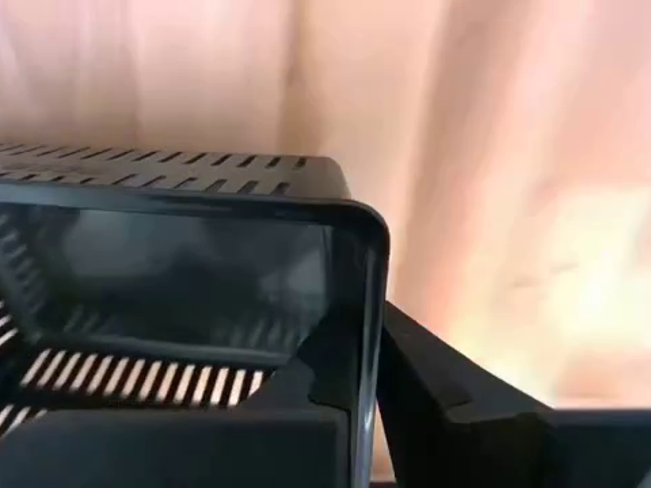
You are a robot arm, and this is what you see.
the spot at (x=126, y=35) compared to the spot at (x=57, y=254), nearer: the spot at (x=126, y=35)
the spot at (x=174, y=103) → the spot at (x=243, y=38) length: 0.030 m
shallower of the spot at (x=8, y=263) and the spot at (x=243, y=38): the spot at (x=243, y=38)
